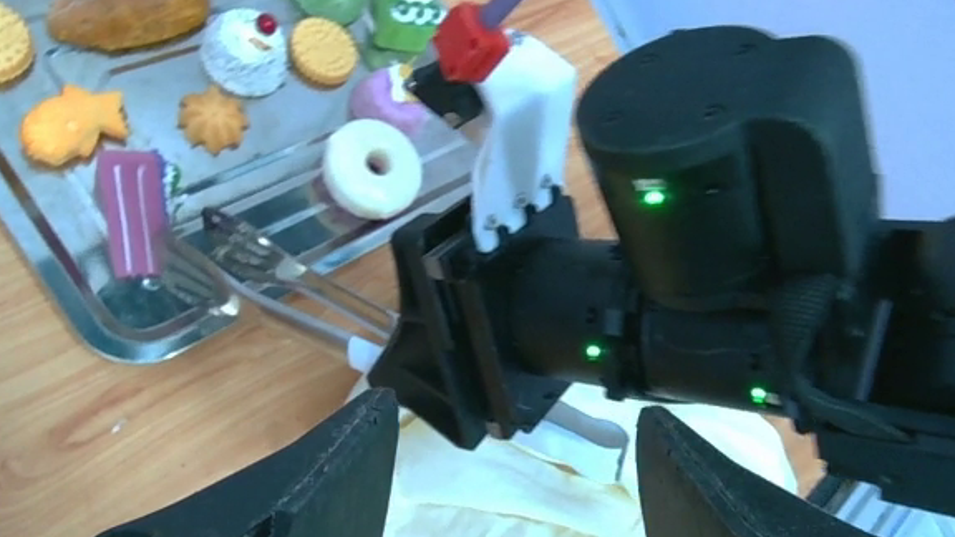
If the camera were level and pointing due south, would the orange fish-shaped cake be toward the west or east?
East
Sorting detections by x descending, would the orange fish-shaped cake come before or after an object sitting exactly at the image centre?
After
